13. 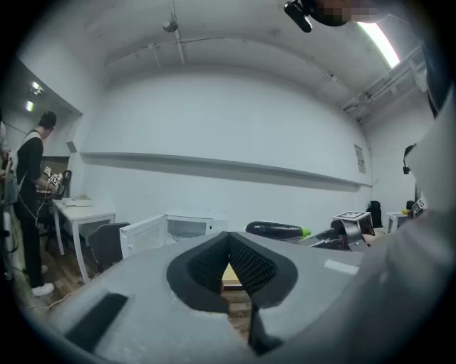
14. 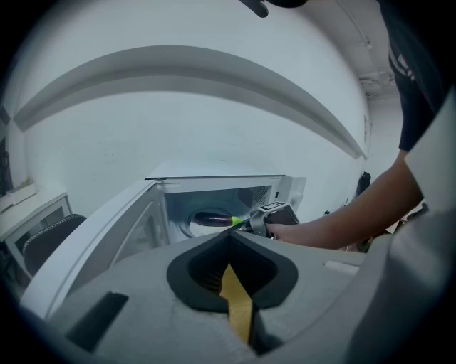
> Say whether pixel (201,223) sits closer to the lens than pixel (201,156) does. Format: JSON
{"value": true}
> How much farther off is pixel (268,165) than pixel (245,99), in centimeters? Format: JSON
{"value_cm": 16.3}
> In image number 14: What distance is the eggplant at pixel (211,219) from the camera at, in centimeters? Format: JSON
{"value_cm": 33.7}
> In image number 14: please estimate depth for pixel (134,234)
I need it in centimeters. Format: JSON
{"value_cm": 8.5}
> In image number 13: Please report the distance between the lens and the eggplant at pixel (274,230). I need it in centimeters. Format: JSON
{"value_cm": 22.2}
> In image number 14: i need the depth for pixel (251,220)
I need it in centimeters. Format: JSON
{"value_cm": 22.1}
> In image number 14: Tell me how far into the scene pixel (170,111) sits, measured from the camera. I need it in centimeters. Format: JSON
{"value_cm": 43.7}
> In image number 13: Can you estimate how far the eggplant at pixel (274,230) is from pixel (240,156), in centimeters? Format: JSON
{"value_cm": 85.3}
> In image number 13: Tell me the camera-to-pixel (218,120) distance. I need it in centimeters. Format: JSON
{"value_cm": 101.7}
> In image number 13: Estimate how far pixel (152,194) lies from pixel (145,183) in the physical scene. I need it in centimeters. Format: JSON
{"value_cm": 15.6}
